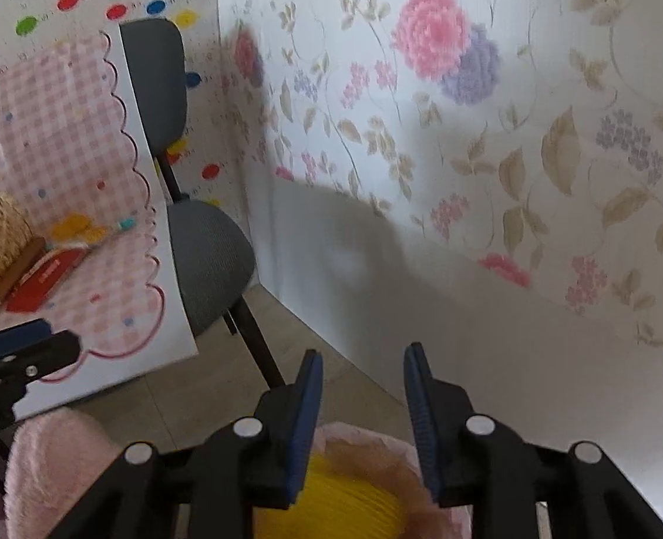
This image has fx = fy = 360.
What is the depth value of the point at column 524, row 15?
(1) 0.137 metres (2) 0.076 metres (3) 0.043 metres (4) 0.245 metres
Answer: (4) 0.245 metres
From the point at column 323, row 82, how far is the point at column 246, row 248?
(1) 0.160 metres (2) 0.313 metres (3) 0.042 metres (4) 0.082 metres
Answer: (2) 0.313 metres
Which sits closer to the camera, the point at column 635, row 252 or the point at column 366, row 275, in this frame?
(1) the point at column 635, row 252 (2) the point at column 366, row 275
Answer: (1) the point at column 635, row 252
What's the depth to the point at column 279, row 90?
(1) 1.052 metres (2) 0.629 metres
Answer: (2) 0.629 metres
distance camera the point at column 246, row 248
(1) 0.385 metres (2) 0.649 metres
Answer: (1) 0.385 metres
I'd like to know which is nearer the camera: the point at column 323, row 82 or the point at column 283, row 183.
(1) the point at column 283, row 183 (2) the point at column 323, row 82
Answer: (2) the point at column 323, row 82
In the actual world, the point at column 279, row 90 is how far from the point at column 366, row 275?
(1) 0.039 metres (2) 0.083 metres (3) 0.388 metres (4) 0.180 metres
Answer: (3) 0.388 metres
